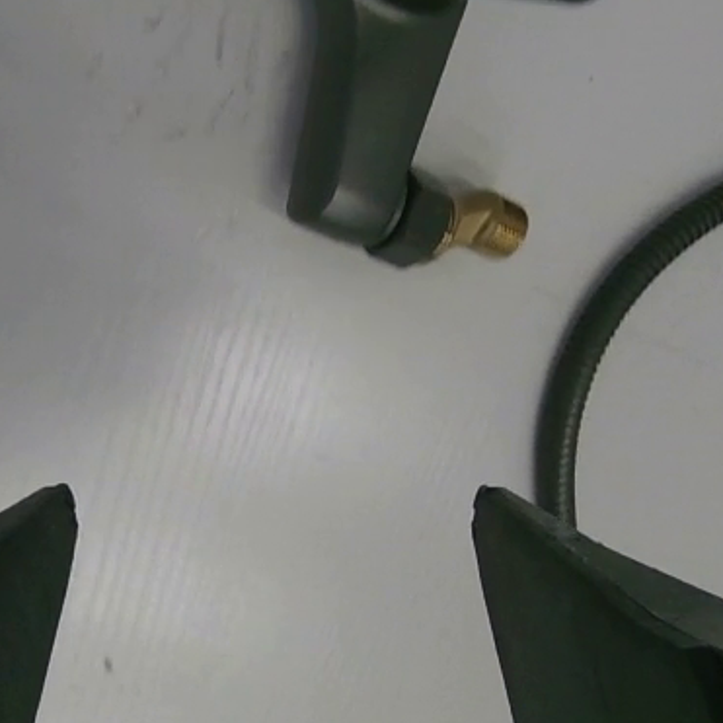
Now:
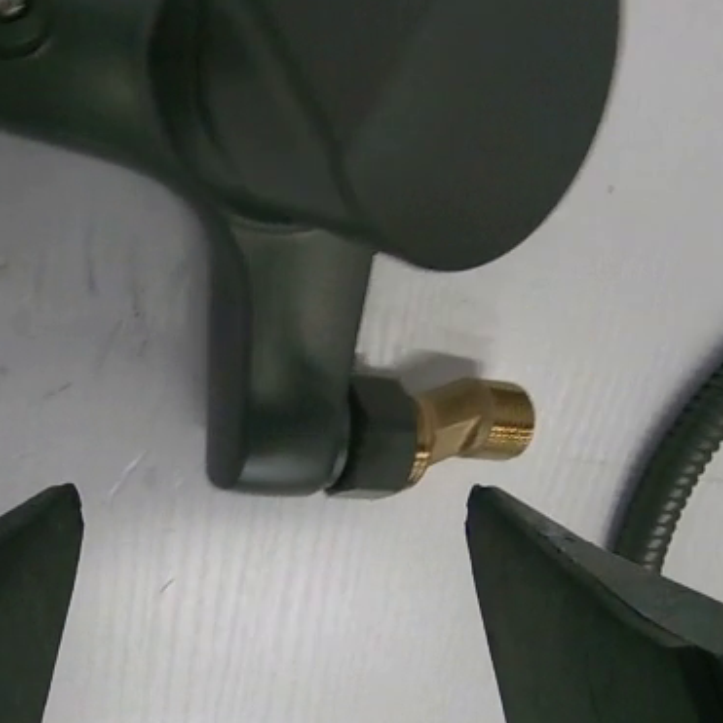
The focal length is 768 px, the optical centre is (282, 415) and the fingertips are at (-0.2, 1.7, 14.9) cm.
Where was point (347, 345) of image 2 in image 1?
[415, 132]
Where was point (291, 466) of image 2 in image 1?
[357, 214]
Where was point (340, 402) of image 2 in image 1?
[402, 176]
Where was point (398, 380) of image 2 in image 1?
[441, 180]
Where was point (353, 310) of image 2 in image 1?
[424, 104]
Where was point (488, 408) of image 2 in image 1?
[498, 208]
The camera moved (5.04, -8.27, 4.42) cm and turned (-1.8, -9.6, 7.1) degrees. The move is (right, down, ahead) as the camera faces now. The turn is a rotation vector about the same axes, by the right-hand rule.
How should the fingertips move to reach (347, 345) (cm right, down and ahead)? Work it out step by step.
Same point in image 1: (415, 132)
Lens distortion: small
Corrected for the turn = (415, 132) rotated by (1.8, 9.6, -7.1) degrees = (515, 69)
Shift in y = 69 - 345 = -276 px
Pixels from centre = 69 - 415 = -346 px
Depth = (focal length * move down - pixels from centre * move ahead) / shift = (768 * (-8.27) - (-346) * 4.42) / (-276) = (-6351.36 - (-1529.32)) / (-276) = -4822.04 / (-276) = 17.5 cm
Right of the camera = (x - centre x) * depth / focal length = (347 - 282) * 17.5 / 768 = 1.5 cm
Down from the camera = (y - centre y) * depth / focal length = (345 - 415) * 17.5 / 768 = -1.6 cm
From the fingertips = (right, down, depth) - fingertips = (1.5, -1.6, 17.5) - (-0.2, 1.7, 14.9) = (1.7, -3.3, 2.6) cm
Between the fingers? no
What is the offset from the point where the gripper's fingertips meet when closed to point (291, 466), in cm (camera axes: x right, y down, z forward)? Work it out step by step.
Same point in image 1: (357, 214)
Lens distortion: small
Corrected for the turn = (357, 214) rotated by (1.8, 9.6, -7.1) degrees = (463, 166)
Shift in y = 166 - 466 = -300 px
Pixels from centre = 166 - 415 = -249 px
Depth = (focal length * move down - pixels from centre * move ahead) / shift = (768 * (-8.27) - (-249) * 4.42) / (-300) = (-6351.36 - (-1100.58)) / (-300) = -5250.78 / (-300) = 17.5 cm
Right of the camera = (x - centre x) * depth / focal length = (291 - 282) * 17.5 / 768 = 0.2 cm
Down from the camera = (y - centre y) * depth / focal length = (466 - 415) * 17.5 / 768 = 1.2 cm
From the fingertips = (right, down, depth) - fingertips = (0.2, 1.2, 17.5) - (-0.2, 1.7, 14.9) = (0.4, -0.5, 2.6) cm
Between the fingers? no
